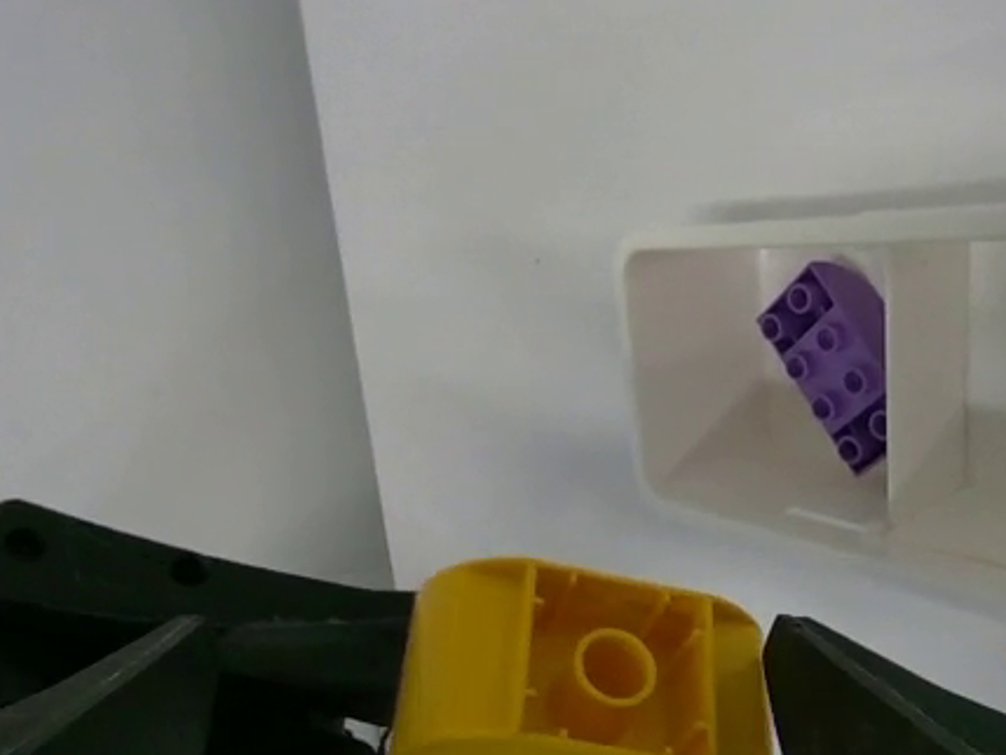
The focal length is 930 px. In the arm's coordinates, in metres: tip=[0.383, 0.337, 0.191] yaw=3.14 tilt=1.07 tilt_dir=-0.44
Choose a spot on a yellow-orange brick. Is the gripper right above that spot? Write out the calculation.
Yellow-orange brick: at (585, 676)
Spot straight below the gripper: (492, 628)
Gap right in the picture: about 0.014 m
Gap up in the picture: about -0.004 m
Picture right, in the arm's axes = (cos(yaw), sin(yaw)) = (cos(3.14), sin(3.14)) = (-1.000, 0.002)
Picture up, in the arm's axes = (-sin(yaw), cos(yaw)) = (-0.002, -1.000)
Move = gap right * picture right + gap up * picture up = 0.014 * (-1.000, 0.002) + (-0.004) * (-0.002, -1.000) = (-0.014, 0.004) m
Target = tip + move = (0.383, 0.337) + (-0.014, 0.004) = (0.369, 0.341) m
Length of the move = sqrt((-0.014)^2 + 0.004^2) = 0.015 m
Lined up (within 0.02 m)? 0.015 < 0.02, so yes
